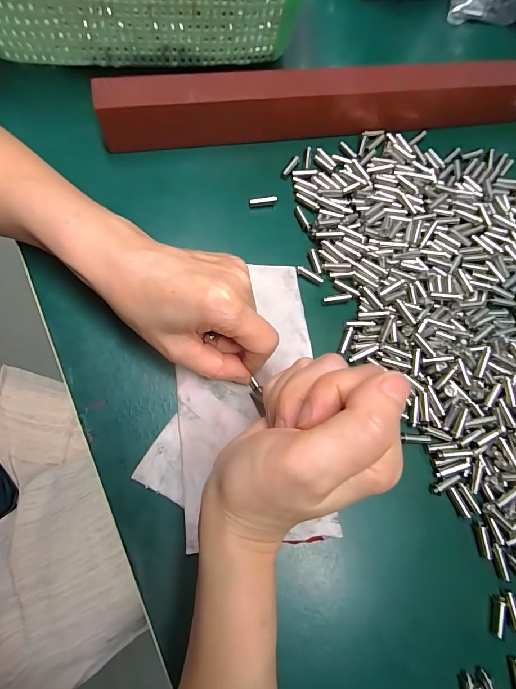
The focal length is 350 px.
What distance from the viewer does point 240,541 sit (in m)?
0.139

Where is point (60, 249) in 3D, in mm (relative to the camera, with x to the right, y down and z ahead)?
(-108, -51, 194)

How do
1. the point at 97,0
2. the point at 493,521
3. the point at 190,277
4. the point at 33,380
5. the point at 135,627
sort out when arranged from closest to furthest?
the point at 190,277
the point at 493,521
the point at 97,0
the point at 135,627
the point at 33,380

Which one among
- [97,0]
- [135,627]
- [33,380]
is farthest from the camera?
[33,380]

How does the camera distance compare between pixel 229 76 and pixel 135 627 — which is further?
pixel 135 627

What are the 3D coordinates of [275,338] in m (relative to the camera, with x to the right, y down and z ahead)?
(0.010, -0.002, 0.198)

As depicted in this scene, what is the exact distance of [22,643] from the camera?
26.6 cm

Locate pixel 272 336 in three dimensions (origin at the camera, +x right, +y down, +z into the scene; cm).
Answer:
(0.8, -0.4, 19.6)

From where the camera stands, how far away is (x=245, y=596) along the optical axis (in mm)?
136

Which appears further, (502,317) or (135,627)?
(135,627)

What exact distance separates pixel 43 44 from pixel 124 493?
0.322 metres

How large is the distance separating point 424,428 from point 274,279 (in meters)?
0.144

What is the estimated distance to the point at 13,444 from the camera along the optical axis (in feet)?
1.110

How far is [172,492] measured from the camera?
20.5cm

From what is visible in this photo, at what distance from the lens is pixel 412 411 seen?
23.4 centimetres

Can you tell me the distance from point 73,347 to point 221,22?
0.860 feet

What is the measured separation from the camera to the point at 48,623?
0.258 meters

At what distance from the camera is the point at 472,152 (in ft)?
1.030

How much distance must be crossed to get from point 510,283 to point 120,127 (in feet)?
1.026

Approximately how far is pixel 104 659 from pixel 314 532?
269 millimetres

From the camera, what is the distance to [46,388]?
37.8 cm

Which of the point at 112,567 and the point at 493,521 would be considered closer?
the point at 493,521

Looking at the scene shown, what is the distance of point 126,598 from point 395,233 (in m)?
0.343
